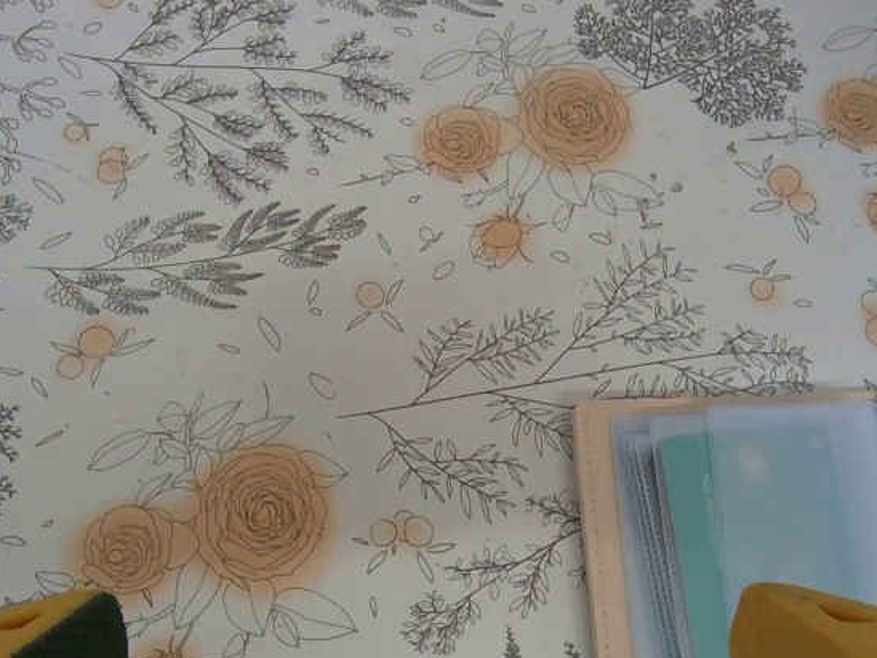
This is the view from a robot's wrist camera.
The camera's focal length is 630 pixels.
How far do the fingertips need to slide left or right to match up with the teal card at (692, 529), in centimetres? 7.9 cm to the right
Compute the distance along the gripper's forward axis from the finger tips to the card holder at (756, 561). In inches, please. approx. 3.0 in
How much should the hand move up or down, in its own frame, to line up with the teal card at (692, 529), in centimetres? 4.6 cm down
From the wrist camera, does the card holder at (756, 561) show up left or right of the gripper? right
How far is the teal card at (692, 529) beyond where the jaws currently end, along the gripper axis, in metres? approx. 0.080 m
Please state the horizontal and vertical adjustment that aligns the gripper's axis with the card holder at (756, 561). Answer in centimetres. 9.8 cm to the right, 5.4 cm down
